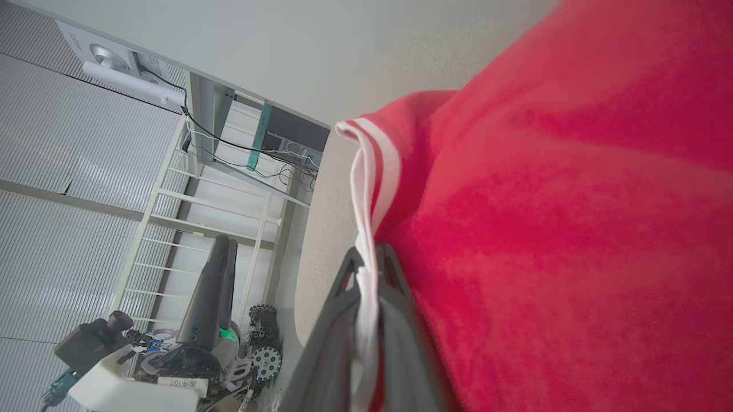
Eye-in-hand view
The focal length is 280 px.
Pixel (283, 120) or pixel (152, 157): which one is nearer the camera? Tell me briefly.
The closer one is pixel (283, 120).
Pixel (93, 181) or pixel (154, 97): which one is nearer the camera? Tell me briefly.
The closer one is pixel (154, 97).
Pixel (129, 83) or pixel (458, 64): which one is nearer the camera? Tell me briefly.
The closer one is pixel (458, 64).
